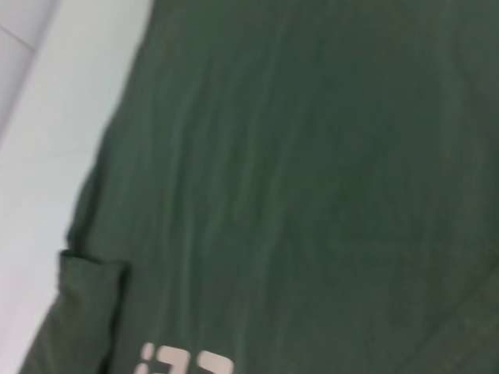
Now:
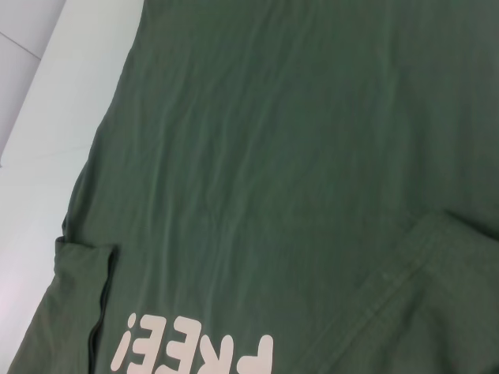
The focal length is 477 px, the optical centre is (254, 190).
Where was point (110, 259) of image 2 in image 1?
[122, 279]
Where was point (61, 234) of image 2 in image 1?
[65, 247]
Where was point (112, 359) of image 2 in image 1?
out of view
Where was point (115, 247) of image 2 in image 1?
[127, 265]
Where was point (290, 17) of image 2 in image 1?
[326, 10]
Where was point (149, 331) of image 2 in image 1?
[169, 366]
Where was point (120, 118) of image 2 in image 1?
[129, 120]
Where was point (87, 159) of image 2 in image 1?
[90, 164]
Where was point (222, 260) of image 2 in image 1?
[254, 286]
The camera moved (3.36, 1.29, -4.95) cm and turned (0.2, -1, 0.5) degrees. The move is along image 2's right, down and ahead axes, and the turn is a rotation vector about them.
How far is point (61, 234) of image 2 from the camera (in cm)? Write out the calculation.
Same point in image 1: (65, 247)
Lens distortion: small
Corrected for the turn = (65, 247) rotated by (-0.2, 1, -0.5) degrees = (75, 250)
Disparity in y = 250 − 234 = 16 px
Pixels from centre = 250 − 190 = 60 px
Depth = (focal length × move down − pixels from centre × move ahead) ÷ disparity = (477 × 1.29 − 60 × (-4.95)) ÷ 16 = (615.33 − (-297)) ÷ 16 = 912.33 ÷ 16 = 57.0 cm
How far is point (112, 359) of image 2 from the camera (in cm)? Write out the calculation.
Same point in image 1: out of view, so can't triangulate
Estimated depth ≈ 42.9 cm
